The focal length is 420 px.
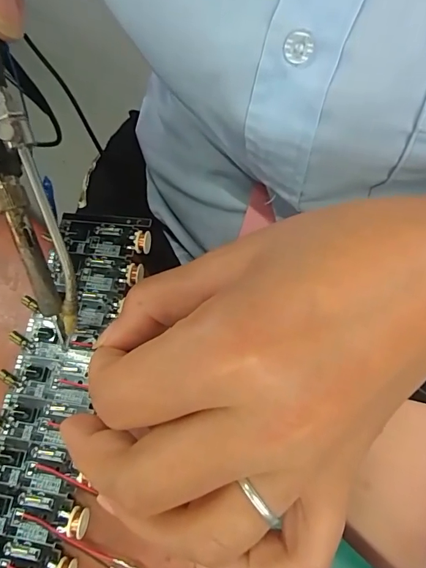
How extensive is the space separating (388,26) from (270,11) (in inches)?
1.83

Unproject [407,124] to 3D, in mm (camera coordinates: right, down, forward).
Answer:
(73, -60, 165)

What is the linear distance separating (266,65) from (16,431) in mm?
177

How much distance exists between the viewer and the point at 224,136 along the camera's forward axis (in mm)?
217

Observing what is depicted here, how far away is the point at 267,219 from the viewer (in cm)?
28.0

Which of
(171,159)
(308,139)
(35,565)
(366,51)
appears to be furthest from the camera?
(171,159)

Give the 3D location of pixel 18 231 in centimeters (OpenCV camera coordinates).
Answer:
(-7.3, -2.0, 15.7)

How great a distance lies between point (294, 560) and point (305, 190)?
157 mm

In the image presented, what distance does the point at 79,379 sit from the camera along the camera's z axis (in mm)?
163

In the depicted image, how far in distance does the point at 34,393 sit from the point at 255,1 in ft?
0.581

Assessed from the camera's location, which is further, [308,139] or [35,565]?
[308,139]

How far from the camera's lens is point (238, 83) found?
0.616 ft

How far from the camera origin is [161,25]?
7.42 inches

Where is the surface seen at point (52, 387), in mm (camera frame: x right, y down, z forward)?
(-63, 41, 162)

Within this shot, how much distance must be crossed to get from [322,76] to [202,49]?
2.12 inches

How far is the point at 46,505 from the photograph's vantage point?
0.145 metres

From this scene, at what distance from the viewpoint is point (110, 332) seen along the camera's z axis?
0.149m

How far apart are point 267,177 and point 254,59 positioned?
0.058 meters

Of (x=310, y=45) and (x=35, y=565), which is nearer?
(x=35, y=565)

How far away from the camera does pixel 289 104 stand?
18.2 centimetres

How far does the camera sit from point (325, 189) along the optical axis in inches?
8.23

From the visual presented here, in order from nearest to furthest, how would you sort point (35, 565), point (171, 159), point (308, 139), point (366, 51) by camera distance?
point (35, 565), point (366, 51), point (308, 139), point (171, 159)

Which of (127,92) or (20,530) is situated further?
(127,92)
